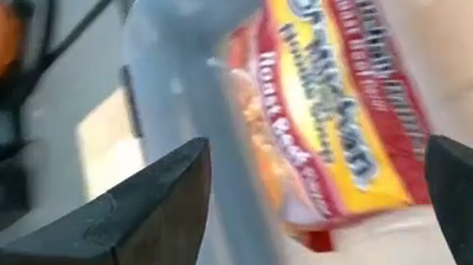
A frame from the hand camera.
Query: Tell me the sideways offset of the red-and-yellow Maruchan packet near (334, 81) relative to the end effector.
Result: The lateral move that lines the hand up with the red-and-yellow Maruchan packet near (334, 81) is 1.2 cm right.
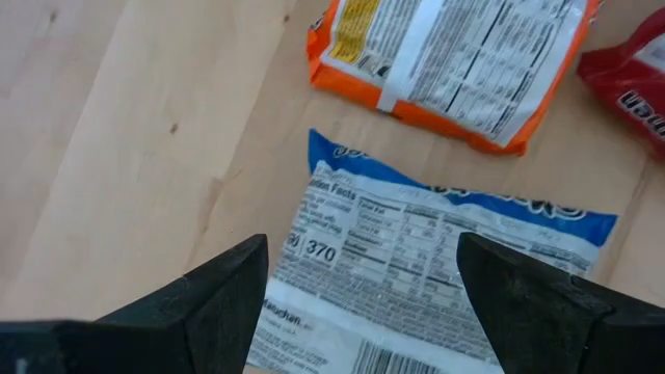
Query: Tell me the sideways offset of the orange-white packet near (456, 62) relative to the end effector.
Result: The lateral move that lines the hand up with the orange-white packet near (456, 62) is 4.1 cm right.
